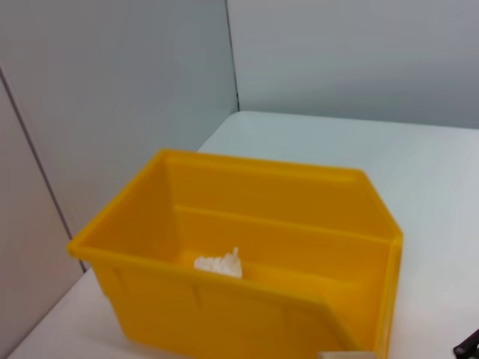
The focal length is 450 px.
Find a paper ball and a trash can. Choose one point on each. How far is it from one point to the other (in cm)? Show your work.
Paper ball: at (221, 263), depth ≈ 39.8 cm
Trash can: at (247, 239), depth ≈ 43.3 cm
Offset in the image plane ≈ 2.9 cm
Depth offset = 43.3 - 39.8 = 3.5 cm
Straight-line distance = sqrt(offset in the image plane^2 + depth offset^2) = sqrt(2.9^2 + 3.5^2) = 4.5 cm
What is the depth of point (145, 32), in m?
0.51
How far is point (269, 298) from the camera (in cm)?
27.5
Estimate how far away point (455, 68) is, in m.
0.69
